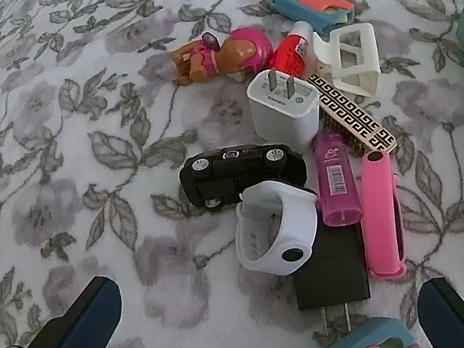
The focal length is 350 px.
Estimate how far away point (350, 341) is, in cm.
16.4
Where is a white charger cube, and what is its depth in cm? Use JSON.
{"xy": [283, 104], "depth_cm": 20.1}
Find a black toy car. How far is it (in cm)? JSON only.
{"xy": [240, 167], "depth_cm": 20.0}
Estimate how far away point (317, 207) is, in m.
0.176
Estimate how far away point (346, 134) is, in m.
0.223
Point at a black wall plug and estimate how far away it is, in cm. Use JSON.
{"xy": [332, 273], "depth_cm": 16.9}
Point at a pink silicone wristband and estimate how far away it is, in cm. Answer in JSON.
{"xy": [381, 216], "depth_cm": 16.0}
